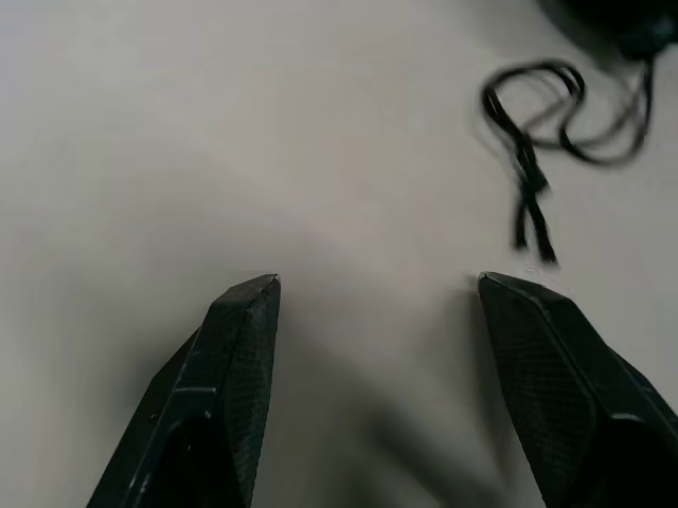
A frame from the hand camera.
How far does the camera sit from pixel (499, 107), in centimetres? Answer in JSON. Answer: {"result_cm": 13.5}
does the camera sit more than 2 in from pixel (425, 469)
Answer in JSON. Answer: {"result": true}
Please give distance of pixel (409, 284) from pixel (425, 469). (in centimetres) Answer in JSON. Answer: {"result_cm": 4.2}
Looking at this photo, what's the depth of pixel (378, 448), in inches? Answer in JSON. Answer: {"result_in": 3.5}
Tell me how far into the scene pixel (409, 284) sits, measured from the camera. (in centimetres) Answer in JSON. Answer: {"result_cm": 10.4}
